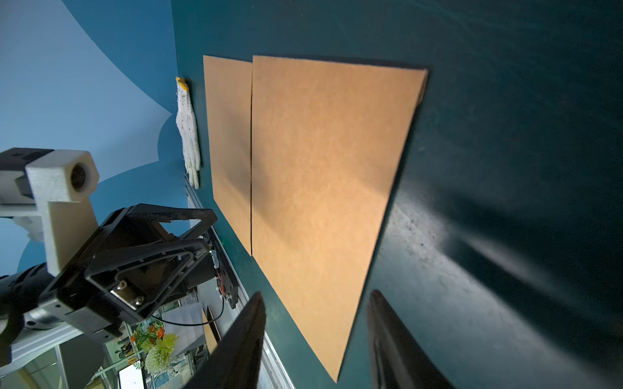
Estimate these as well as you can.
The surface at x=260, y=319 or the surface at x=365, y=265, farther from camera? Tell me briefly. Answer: The surface at x=365, y=265, I'd say.
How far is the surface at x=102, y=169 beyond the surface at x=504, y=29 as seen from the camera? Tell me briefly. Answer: Something like 46.9 centimeters.
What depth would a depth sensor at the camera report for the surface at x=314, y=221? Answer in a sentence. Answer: I'd estimate 18.0 centimeters.
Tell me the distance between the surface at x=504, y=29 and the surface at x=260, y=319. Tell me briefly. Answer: About 13.7 centimeters.
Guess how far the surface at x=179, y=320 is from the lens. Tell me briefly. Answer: 70.5 centimeters from the camera.
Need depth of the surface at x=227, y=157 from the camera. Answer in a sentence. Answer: It's 32.7 centimeters away.
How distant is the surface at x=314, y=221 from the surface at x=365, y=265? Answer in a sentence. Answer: My estimate is 5.3 centimeters.
